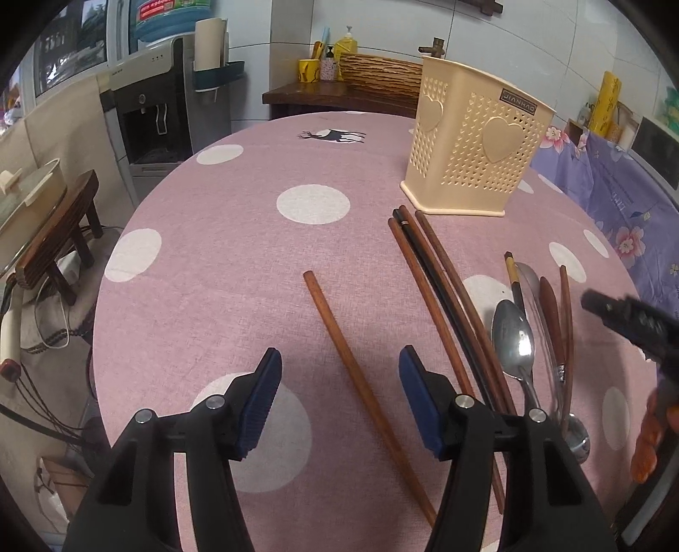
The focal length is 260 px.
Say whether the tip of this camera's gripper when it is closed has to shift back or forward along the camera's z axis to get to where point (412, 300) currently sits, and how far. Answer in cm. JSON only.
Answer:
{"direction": "forward", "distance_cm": 5.0}

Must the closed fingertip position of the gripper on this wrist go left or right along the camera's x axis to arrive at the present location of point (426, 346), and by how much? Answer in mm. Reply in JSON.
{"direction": "right", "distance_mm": 56}

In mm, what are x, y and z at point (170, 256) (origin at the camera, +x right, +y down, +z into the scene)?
(-144, -25, 187)

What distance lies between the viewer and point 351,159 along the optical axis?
0.315 m

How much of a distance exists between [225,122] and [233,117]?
0.047m

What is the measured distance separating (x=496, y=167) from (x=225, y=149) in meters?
0.357

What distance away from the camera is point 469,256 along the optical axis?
0.217m

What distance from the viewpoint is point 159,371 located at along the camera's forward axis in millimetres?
128

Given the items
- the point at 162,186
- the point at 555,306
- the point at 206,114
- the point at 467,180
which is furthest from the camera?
the point at 206,114

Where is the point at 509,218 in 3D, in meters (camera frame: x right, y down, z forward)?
(0.214, -0.084, 0.272)

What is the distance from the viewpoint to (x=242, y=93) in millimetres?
687

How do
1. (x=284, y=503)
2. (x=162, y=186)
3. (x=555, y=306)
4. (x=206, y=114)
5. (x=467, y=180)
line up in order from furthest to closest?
(x=206, y=114) → (x=162, y=186) → (x=467, y=180) → (x=555, y=306) → (x=284, y=503)

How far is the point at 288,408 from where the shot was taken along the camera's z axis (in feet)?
0.420

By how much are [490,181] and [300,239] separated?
0.206m

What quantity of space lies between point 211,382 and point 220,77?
2.555ft

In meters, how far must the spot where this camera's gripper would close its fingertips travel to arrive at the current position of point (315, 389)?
0.027

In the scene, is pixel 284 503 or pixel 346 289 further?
pixel 346 289

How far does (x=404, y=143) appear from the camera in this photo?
0.378 metres

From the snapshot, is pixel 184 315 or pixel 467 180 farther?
pixel 467 180

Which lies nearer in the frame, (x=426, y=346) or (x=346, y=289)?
(x=426, y=346)

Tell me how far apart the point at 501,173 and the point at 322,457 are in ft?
0.964

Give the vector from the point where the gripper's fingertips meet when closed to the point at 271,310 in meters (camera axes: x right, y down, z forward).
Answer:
(-0.044, -0.018, 0.035)

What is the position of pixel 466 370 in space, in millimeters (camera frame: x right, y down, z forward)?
(82, 55, 149)

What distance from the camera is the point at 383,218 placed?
23.7 cm

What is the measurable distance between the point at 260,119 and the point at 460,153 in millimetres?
841

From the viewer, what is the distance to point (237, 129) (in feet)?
2.638

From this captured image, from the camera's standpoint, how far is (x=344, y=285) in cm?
18.4
